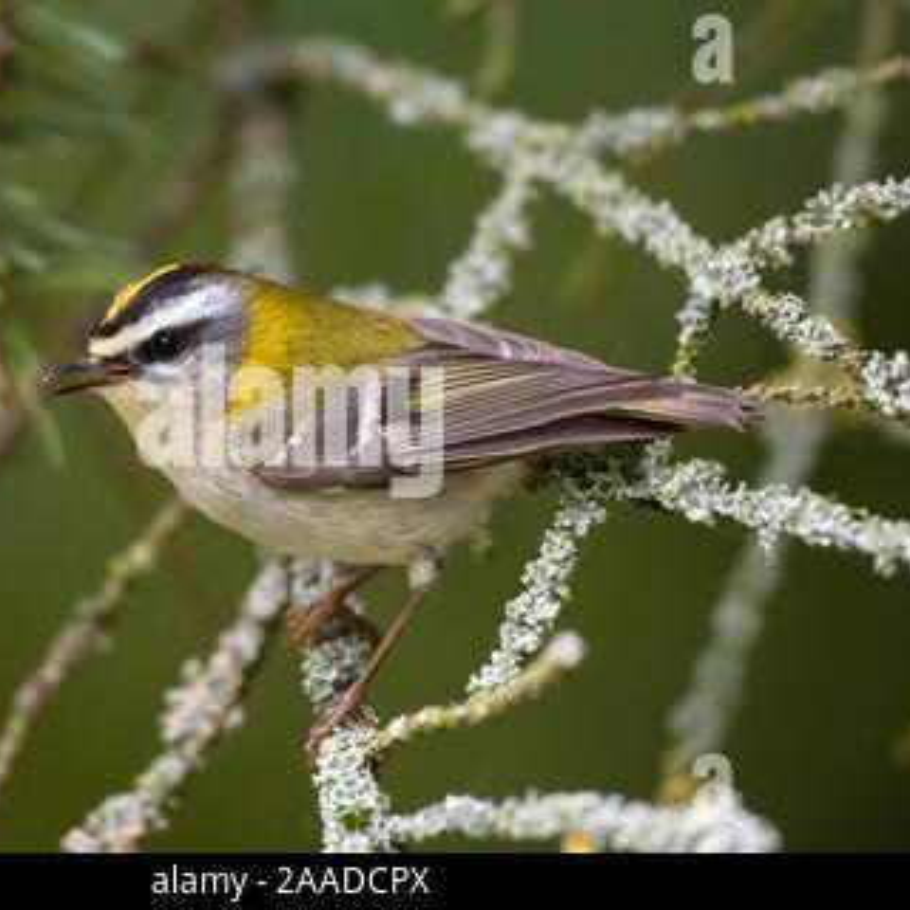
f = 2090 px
Input: which of the thin twig at column 189, row 723 and point column 755, row 501 does the camera see from farther away
Use a full sentence.
Output: In this photo, of the thin twig at column 189, row 723 and point column 755, row 501, the more distant one is the thin twig at column 189, row 723.
Input: Distance of the small bird at column 362, row 445 from the lens? Use a full sentence.
Output: The camera is separated from the small bird at column 362, row 445 by 28 cm.
Input: Distance of point column 385, row 405 from the lens? Use a full sentence.
Output: The distance between the lens and point column 385, row 405 is 29 cm.
